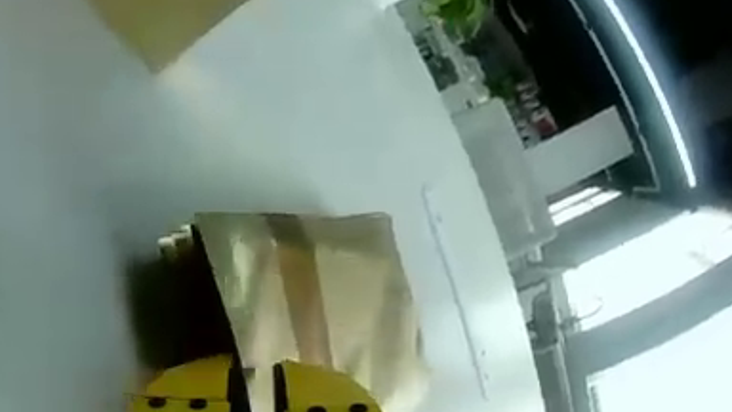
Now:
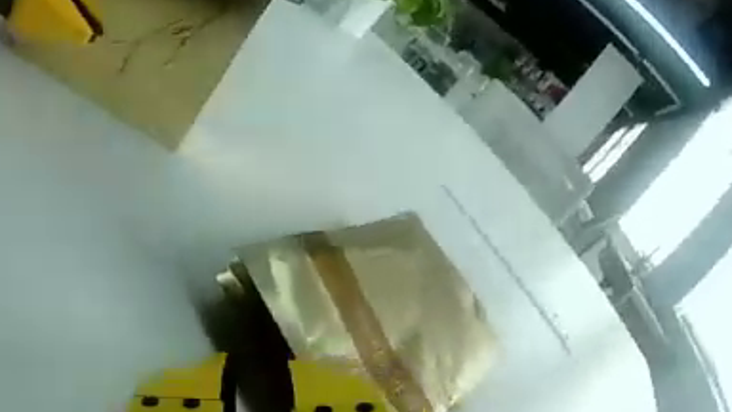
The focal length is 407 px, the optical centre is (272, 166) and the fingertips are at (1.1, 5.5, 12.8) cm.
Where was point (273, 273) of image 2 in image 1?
[233, 253]
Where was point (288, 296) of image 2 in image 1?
[243, 281]
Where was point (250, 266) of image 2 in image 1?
[207, 237]
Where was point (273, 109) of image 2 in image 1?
[276, 58]
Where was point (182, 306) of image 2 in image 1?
[107, 258]
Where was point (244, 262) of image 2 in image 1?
[201, 230]
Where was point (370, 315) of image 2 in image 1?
[322, 321]
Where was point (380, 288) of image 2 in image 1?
[338, 295]
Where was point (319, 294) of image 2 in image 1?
[274, 285]
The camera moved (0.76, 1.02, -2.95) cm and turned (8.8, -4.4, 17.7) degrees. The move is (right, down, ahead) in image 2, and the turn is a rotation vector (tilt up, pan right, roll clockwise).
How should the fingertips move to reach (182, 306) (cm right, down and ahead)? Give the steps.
In image 1: (107, 258)
Lens distortion: noticeable, but triangulation still works here
With the camera's turn undone = (107, 258) rotated by (-8.8, 4.4, -17.7) degrees = (180, 366)
Shift in y = 366 − 306 = 60 px
Pixels from centre = 366 − 166 = 200 px
Depth = (focal length × move down − pixels from centre × move ahead) / shift = (407 × 1.02 − 200 × (-2.95)) / 60 = (415.14 − (-590)) / 60 = 1005.14 / 60 = 16.8 cm
Right of the camera ≈ -3.9 cm
Down from the camera ≈ 6.1 cm
Offset = (right, down, depth) − fingertips = (-3.9, 6.1, 16.8) − (1.1, 5.5, 12.8) = (-5.0, 0.6, 4.0) cm
Would closing now pinch that exact spot? no
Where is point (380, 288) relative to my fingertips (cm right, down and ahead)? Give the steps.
In image 1: (338, 295)
Lens distortion: small
With the camera's turn undone = (338, 295) rotated by (-8.8, 4.4, -17.7) degrees = (424, 336)
Shift in y = 336 − 288 = 48 px
Pixels from centre = 336 − 166 = 170 px
Depth = (focal length × move down − pixels from centre × move ahead) / shift = (407 × 1.02 − 170 × (-2.95)) / 48 = (415.14 − (-501.5)) / 48 = 916.64 / 48 = 19.1 cm
Right of the camera ≈ 5.4 cm
Down from the camera ≈ 6.1 cm
Offset = (right, down, depth) − fingertips = (5.4, 6.1, 19.1) − (1.1, 5.5, 12.8) = (4.3, 0.6, 6.3) cm
Would closing now pinch that exact spot? no
